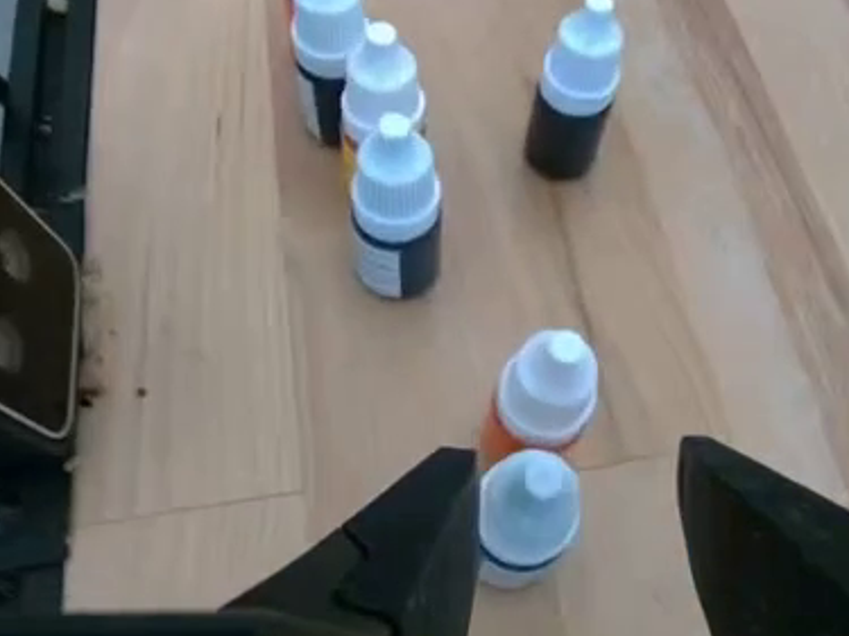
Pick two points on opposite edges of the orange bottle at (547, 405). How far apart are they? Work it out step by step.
Actual size ≈ 1.7 cm
Opposite edges: (495, 387), (587, 420)
Size in the image = √((587 - 495)² + (420 - 387)²) = 98 px
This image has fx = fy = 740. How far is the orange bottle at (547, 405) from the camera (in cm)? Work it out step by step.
Distance = focal length · actual size / size in the image = 740 · 1.7 / 98 = 12.8 cm
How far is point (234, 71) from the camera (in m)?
0.20
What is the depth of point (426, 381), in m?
0.16
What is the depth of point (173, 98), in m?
0.19
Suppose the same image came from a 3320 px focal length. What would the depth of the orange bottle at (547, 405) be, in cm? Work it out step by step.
Distance = focal length · actual size / size in the image = 3320 · 1.7 / 98 = 57.6 cm
